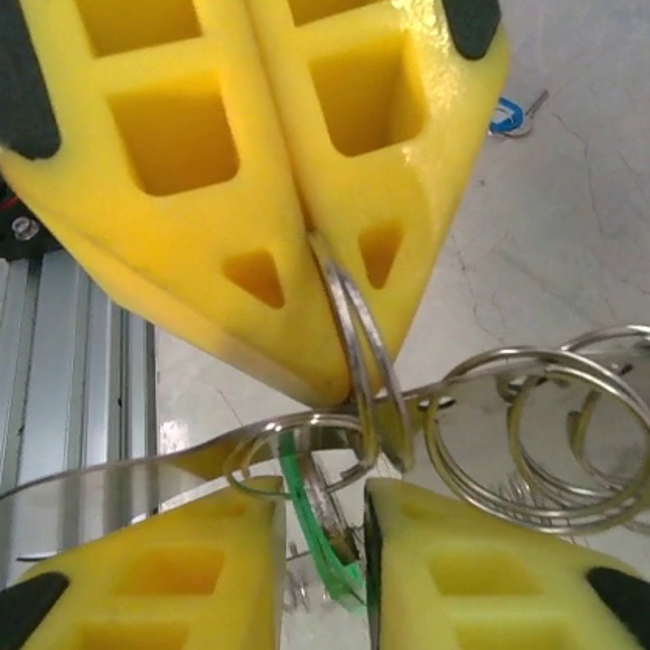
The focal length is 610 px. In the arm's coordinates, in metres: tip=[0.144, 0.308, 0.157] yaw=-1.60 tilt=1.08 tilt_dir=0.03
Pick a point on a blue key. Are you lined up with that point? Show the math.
Blue key: pixel (512, 120)
Where the gripper would land if it went straight down: (326, 509)
Gap right in the image ≈ 0.089 m
Gap up in the image ≈ 0.238 m
Image right, in the arm's axes = (cos(yaw), sin(yaw)) = (cos(-1.60), sin(-1.60)) = (-0.029, -1.000)
Image up, in the arm's axes = (-sin(yaw), cos(yaw)) = (1.000, -0.029)
Move = gap right × image right + gap up × image up = 0.089 × (-0.029, -1.000) + 0.238 × (1.000, -0.029) = (0.235, -0.096) m
New position = tip + move = (0.144, 0.308) + (0.235, -0.096) = (0.379, 0.212) m
Length of the move = √(0.235² + (-0.096)²) = 0.254 m
Lined up (within 0.02 m)? 0.254 ≥ 0.02, so no
